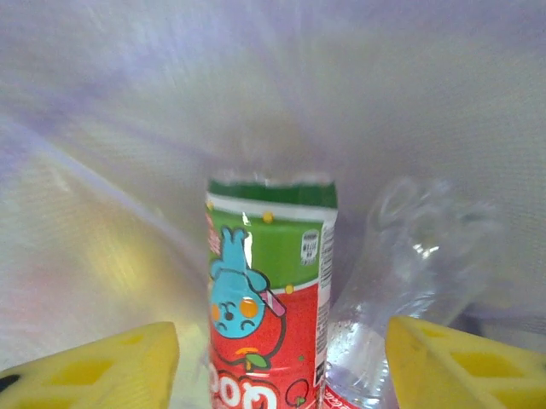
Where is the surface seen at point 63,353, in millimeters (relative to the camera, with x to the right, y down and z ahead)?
(-47, 33, 73)

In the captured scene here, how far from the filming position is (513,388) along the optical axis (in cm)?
5.7

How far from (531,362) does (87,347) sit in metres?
0.09

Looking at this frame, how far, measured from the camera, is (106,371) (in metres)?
0.07

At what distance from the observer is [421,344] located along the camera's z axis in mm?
73

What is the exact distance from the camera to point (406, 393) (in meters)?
0.08

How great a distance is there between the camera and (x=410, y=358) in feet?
0.25

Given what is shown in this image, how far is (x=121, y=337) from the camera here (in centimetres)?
8.0

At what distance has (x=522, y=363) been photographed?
6.4cm

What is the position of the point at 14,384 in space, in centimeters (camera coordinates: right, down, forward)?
(-4.9, 3.4, 6.1)

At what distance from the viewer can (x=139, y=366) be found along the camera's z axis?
7.1 centimetres

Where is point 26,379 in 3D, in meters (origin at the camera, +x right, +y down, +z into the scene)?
(-0.048, 0.033, 0.063)

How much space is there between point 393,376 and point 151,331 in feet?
0.21

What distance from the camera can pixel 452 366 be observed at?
0.06 m
